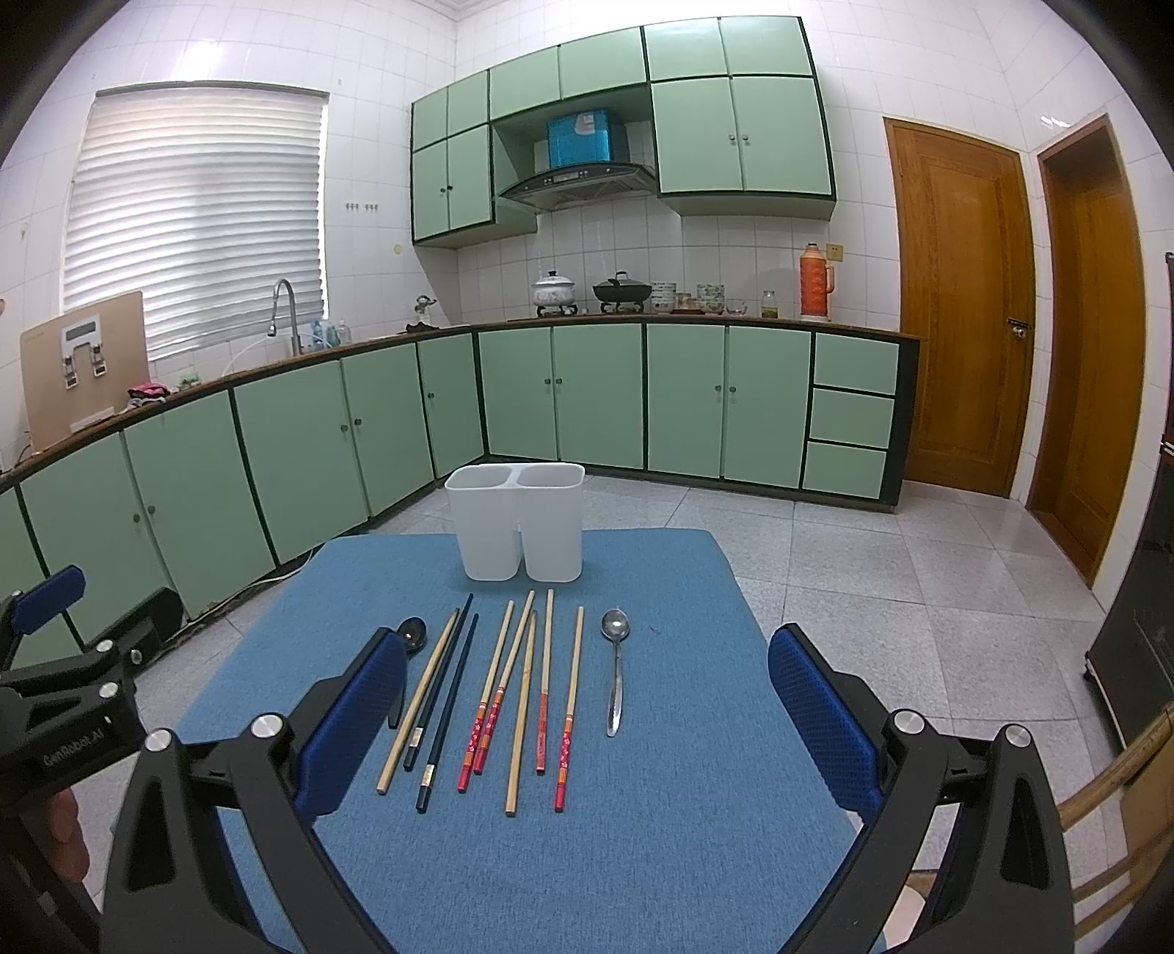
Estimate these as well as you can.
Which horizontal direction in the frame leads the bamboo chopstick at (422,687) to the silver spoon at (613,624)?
Right

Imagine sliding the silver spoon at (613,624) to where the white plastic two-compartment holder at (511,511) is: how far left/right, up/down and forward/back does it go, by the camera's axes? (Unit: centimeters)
10.7 centimetres to the left, 10.7 centimetres up, 5.6 centimetres forward

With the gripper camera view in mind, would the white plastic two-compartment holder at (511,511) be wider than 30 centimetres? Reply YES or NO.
NO

